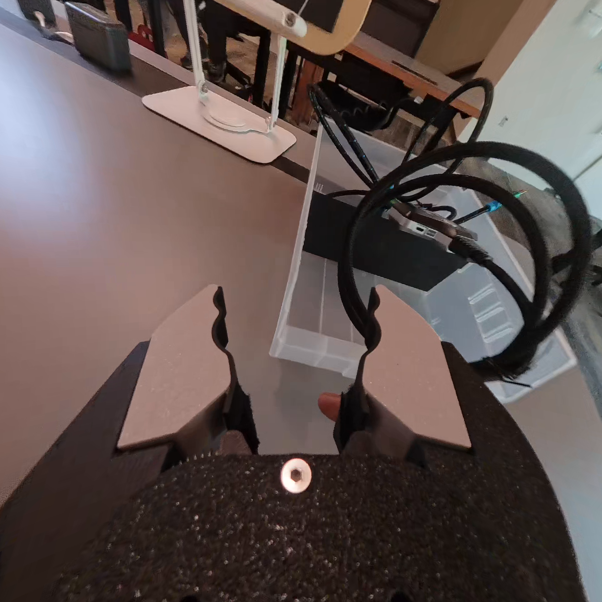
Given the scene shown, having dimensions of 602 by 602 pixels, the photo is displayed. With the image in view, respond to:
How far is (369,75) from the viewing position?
4.611ft

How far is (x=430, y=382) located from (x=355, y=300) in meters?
0.09

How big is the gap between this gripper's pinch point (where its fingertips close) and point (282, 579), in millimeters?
118

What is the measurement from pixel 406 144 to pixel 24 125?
3661 millimetres

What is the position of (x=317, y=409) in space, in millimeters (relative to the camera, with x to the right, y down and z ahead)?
(13, 89, 206)

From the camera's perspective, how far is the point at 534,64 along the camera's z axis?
2.95 m

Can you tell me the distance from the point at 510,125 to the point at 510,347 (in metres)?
4.81

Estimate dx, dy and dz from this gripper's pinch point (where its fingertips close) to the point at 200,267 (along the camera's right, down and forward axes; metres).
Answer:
(-0.099, -0.025, 0.109)

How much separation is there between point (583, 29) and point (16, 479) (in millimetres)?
5029

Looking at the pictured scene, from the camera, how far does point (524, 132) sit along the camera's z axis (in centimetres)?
336.9

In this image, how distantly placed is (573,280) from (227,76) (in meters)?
3.07

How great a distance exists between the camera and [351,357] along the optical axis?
0.19 metres

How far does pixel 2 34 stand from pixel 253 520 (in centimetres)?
72.4

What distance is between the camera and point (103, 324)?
195mm

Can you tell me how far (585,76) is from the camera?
287.7 centimetres

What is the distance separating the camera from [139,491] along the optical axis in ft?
0.16

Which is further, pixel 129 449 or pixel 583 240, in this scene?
pixel 583 240

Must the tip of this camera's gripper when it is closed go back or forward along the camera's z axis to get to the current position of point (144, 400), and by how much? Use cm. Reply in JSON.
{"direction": "back", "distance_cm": 7.7}

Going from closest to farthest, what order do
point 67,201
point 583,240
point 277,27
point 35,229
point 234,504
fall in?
point 234,504 < point 583,240 < point 35,229 < point 67,201 < point 277,27

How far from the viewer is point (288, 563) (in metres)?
0.04

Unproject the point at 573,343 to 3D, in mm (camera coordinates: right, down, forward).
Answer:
(1790, 281, 1657)

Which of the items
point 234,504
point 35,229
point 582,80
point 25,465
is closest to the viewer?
point 234,504

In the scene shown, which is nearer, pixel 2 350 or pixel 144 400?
pixel 144 400

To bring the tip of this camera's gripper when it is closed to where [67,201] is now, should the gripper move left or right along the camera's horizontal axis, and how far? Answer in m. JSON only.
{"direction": "left", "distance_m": 0.230}

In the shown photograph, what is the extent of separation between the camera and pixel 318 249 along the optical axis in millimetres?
307

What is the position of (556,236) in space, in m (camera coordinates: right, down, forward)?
(2.778, -0.700, 2.744)

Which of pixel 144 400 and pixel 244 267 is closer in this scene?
pixel 144 400
